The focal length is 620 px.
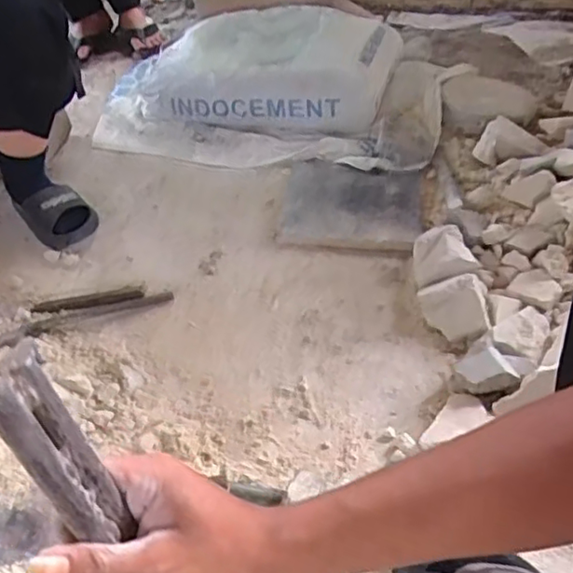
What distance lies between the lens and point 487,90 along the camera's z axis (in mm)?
1253

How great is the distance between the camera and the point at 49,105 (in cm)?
105.8

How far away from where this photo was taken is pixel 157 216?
1.11m

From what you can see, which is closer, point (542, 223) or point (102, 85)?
point (542, 223)

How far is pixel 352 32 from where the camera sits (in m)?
1.32

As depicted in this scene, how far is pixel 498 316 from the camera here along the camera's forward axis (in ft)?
2.93

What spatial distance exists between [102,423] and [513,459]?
598mm

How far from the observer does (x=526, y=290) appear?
0.89 metres

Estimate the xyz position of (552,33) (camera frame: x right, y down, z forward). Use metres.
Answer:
(0.656, -0.627, 1.523)

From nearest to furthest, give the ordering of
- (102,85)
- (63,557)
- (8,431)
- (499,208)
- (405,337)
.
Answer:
(8,431), (63,557), (405,337), (499,208), (102,85)

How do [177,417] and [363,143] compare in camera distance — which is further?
[363,143]

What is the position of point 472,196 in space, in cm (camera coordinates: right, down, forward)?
(31.9, -15.5, 105.6)

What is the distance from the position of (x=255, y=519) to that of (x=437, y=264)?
0.65 metres

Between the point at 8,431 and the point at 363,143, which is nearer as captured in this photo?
the point at 8,431

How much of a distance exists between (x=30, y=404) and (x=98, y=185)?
1014 mm

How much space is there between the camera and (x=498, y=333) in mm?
848

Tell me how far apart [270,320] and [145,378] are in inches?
8.04

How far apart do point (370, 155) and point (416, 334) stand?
42.5 centimetres

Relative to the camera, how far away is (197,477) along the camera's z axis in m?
0.34

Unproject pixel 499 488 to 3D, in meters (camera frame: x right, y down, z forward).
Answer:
(0.116, 0.110, 0.338)

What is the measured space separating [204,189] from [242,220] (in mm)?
120

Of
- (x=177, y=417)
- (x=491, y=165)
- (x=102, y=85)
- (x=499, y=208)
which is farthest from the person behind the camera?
(x=102, y=85)

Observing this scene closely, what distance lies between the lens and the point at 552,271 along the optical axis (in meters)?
0.89
